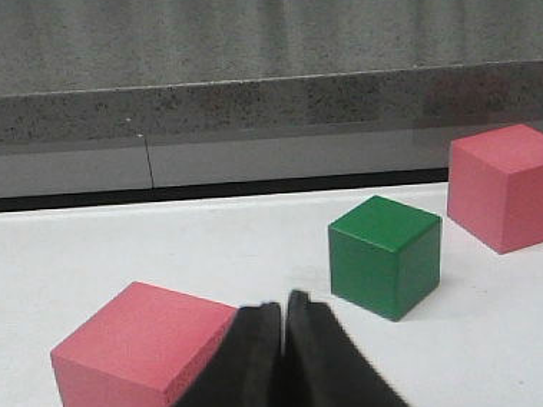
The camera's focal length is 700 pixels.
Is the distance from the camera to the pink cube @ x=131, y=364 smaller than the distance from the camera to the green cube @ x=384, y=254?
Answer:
yes
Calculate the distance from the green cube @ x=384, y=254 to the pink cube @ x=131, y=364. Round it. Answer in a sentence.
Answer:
As the crow flies, the green cube @ x=384, y=254 to the pink cube @ x=131, y=364 is 6 in.
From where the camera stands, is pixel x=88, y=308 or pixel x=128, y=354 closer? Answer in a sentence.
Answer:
Comparing how far pixel x=88, y=308 and pixel x=128, y=354 are from the camera, the nearer is pixel x=128, y=354.
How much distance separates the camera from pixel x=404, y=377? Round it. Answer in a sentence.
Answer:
The estimated depth of pixel x=404, y=377 from the camera is 14 in.
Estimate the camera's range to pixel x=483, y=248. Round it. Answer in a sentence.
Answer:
The range from the camera to pixel x=483, y=248 is 18 in.
